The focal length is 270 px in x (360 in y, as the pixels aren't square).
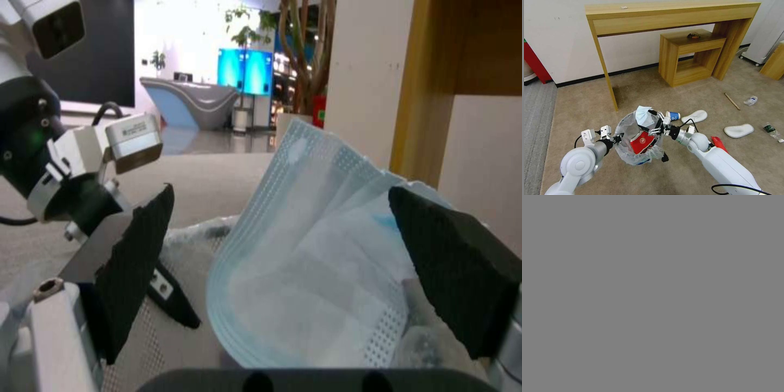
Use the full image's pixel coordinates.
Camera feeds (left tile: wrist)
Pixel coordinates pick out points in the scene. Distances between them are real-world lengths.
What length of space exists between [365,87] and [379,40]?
0.159 m

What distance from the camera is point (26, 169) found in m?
0.185

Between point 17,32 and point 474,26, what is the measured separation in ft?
3.157

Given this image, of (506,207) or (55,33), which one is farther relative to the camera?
(506,207)

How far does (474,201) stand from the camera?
0.995m

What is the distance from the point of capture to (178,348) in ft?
0.705

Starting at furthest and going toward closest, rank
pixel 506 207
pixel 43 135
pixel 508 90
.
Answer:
pixel 506 207
pixel 508 90
pixel 43 135

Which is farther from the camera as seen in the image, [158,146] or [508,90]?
[508,90]

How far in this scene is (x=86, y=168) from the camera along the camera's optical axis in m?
0.191

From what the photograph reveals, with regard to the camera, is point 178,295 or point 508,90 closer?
point 178,295

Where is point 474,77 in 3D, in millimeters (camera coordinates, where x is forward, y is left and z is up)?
(734, -595, 245)

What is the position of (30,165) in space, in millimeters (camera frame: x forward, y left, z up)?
(185, 163, 15)

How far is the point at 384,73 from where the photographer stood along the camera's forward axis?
118.0 cm

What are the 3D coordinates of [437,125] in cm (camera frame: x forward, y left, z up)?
(68.8, -46.1, 13.4)

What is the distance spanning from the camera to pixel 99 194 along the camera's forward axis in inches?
7.45

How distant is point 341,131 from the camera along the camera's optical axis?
1329 mm

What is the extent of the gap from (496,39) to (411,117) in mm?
405

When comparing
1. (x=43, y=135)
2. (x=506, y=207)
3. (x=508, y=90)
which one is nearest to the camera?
(x=43, y=135)

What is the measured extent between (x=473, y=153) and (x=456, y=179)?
90mm

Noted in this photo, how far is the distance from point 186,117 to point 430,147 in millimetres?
5425

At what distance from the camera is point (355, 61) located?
1262mm

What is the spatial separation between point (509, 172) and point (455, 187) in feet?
0.523

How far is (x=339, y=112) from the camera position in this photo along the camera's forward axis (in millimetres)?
1344
